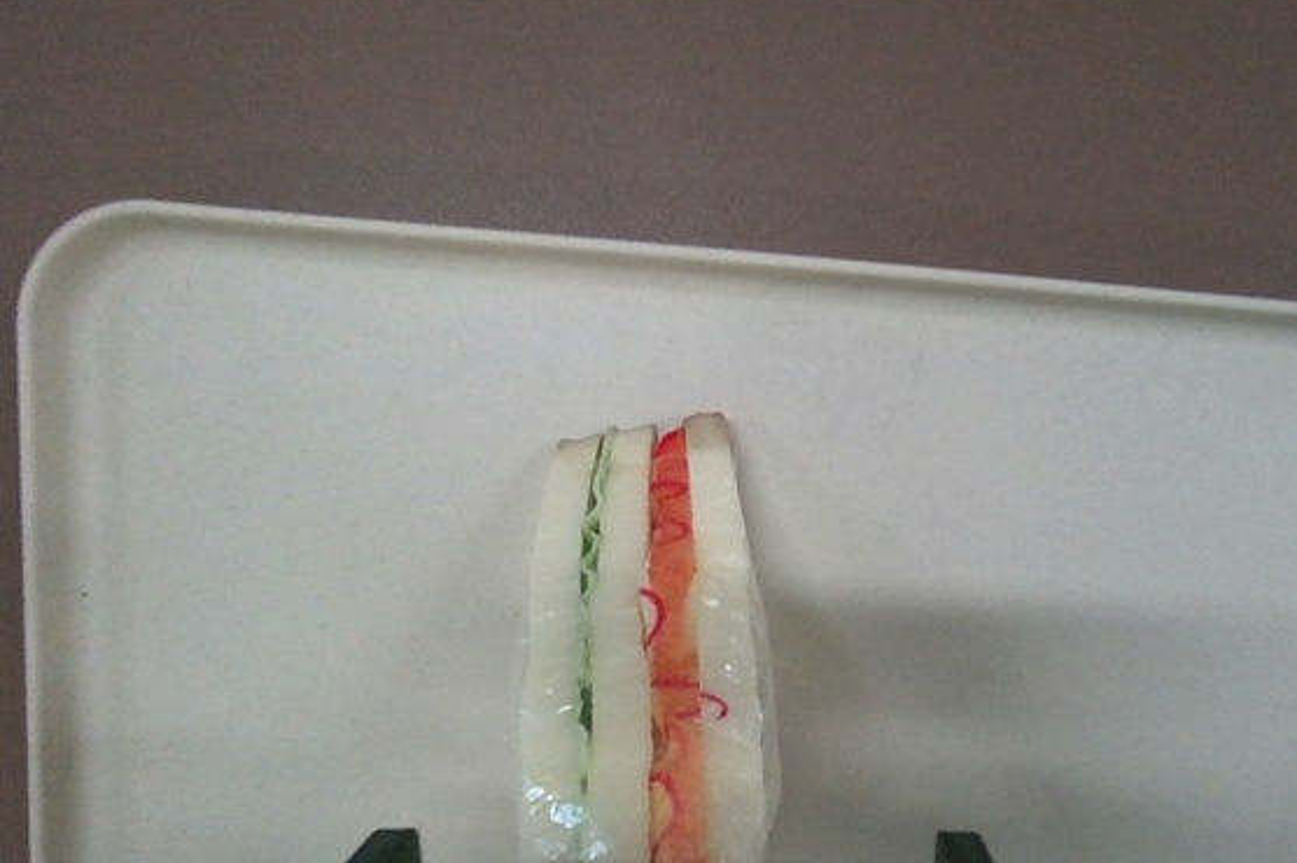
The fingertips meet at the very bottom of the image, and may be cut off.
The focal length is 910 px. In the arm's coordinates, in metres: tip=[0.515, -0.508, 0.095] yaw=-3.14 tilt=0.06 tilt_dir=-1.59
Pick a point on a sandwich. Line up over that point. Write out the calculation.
Sandwich: pixel (649, 733)
Going straight down, the gripper lands at: (687, 839)
Error right in the picture: about -0.007 m
Error up in the picture: about 0.018 m
Picture right, in the arm's axes = (cos(yaw), sin(yaw)) = (cos(-3.14), sin(-3.14)) = (-1.000, -0.002)
Picture up, in the arm's axes = (-sin(yaw), cos(yaw)) = (0.002, -1.000)
Move = error right * picture right + error up * picture up = -0.007 * (-1.000, -0.002) + 0.018 * (0.002, -1.000) = (0.007, -0.018) m
New position = tip + move = (0.515, -0.508) + (0.007, -0.018) = (0.522, -0.526) m
Length of the move = sqrt(0.007^2 + (-0.018)^2) = 0.019 m
Lined up to begin with (within 0.02 m)? 0.019 < 0.02, so yes
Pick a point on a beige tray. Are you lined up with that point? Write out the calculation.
Beige tray: pixel (1097, 595)
Going straight down, the gripper lands at: (687, 839)
Error right in the picture: about 0.107 m
Error up in the picture: about 0.033 m
Picture right, in the arm's axes = (cos(yaw), sin(yaw)) = (cos(-3.14), sin(-3.14)) = (-1.000, -0.002)
Picture up, in the arm's axes = (-sin(yaw), cos(yaw)) = (0.002, -1.000)
Move = error right * picture right + error up * picture up = 0.107 * (-1.000, -0.002) + 0.033 * (0.002, -1.000) = (-0.107, -0.033) m
New position = tip + move = (0.515, -0.508) + (-0.107, -0.033) = (0.408, -0.541) m
Length of the move = sqrt((-0.107)^2 + (-0.033)^2) = 0.112 m
Lined up (within 0.02 m)? 0.112 >= 0.02, so no
